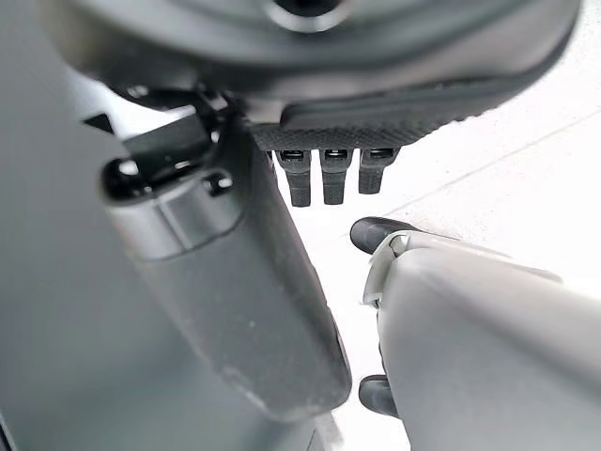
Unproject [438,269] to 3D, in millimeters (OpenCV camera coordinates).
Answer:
(67, 15, 133)

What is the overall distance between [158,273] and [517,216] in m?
0.533

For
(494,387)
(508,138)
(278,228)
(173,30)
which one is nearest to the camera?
(173,30)

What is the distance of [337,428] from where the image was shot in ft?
1.654

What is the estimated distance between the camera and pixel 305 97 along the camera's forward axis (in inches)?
1.99

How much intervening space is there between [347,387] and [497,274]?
0.240 ft

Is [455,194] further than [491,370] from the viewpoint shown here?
Yes

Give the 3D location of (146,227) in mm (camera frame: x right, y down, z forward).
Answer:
(-27, -2, 51)

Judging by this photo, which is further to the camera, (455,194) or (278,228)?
(455,194)

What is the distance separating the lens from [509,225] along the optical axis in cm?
44.0

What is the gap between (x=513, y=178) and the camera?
1.423 ft

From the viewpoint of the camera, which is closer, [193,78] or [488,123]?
[193,78]

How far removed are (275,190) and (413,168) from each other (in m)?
0.460

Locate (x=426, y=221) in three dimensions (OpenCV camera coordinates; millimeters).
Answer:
(216, -26, 469)

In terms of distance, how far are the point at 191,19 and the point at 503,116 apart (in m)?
0.535

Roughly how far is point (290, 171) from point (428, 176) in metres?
0.400

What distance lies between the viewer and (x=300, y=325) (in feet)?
0.239

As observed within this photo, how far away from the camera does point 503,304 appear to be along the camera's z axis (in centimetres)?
9.2

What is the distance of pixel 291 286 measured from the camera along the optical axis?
68 millimetres

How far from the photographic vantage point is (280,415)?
0.281ft

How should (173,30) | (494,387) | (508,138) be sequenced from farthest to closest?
(508,138), (494,387), (173,30)

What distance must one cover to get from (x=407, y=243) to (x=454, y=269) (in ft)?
0.329

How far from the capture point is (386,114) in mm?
55
